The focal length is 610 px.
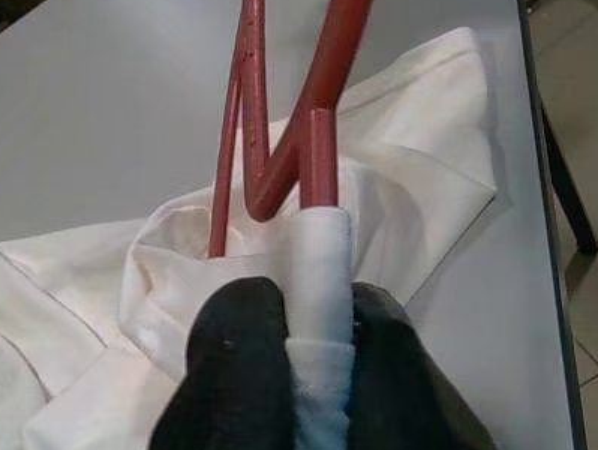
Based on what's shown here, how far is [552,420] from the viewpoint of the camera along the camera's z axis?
0.195 meters

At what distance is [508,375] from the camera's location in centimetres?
21.0

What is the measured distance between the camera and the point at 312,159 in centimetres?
8.4

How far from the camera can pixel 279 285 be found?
8.0 centimetres

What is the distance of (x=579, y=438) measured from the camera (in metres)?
0.190

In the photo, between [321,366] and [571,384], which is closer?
[321,366]

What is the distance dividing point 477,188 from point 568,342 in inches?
2.72

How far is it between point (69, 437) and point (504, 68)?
250 millimetres

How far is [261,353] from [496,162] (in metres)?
0.206

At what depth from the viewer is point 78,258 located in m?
0.380

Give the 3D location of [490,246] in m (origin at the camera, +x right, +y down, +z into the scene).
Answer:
(0.071, 0.008, 0.235)

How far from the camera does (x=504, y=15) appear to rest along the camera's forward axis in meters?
0.289

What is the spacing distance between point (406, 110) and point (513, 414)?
0.145 m

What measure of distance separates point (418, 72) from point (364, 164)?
0.055m

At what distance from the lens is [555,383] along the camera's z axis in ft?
0.658

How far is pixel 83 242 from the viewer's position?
387 mm

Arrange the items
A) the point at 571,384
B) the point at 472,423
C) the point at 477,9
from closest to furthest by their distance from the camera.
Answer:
the point at 472,423 → the point at 571,384 → the point at 477,9

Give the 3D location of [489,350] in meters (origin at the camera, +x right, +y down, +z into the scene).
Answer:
(0.066, 0.044, 0.217)

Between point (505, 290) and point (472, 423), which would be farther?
point (505, 290)

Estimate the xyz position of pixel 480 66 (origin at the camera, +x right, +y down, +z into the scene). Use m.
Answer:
(0.078, -0.069, 0.278)

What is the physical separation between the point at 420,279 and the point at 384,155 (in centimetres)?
6.5

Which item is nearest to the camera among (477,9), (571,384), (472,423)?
(472,423)

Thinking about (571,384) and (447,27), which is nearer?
(571,384)
